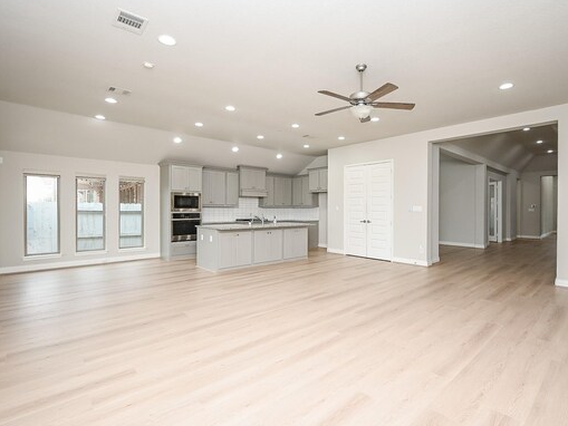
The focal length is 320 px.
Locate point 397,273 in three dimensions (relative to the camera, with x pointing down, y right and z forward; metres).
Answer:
(1.15, 2.16, 5.94)

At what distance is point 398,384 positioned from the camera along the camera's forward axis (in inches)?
87.9

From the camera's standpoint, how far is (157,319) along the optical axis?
12.1 feet

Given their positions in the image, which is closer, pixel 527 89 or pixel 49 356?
pixel 49 356

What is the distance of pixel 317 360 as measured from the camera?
2617 mm

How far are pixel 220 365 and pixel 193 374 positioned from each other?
8.6 inches

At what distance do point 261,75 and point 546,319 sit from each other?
4422 millimetres

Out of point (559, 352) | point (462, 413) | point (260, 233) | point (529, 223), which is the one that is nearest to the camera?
point (462, 413)

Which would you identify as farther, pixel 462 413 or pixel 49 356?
pixel 49 356

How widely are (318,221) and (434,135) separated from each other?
15.0 ft

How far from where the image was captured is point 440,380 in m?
2.26

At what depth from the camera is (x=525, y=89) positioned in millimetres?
4319

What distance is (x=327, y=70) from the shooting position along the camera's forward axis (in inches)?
153

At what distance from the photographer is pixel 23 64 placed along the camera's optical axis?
402 centimetres

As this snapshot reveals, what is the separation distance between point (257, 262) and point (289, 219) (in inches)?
166

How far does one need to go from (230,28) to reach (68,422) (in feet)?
10.7

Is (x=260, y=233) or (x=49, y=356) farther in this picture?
(x=260, y=233)

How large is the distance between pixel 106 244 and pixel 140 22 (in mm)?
5938

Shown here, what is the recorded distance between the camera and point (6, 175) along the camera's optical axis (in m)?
6.51

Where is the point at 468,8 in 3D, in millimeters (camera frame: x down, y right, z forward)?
(-1714, 1548, 2639)

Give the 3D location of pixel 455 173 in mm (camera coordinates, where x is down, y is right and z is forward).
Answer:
(-1278, 5580, 10130)

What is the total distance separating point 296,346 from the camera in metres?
2.91

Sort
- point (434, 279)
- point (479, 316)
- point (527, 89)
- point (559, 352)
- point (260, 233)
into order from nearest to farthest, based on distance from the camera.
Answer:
point (559, 352) → point (479, 316) → point (527, 89) → point (434, 279) → point (260, 233)
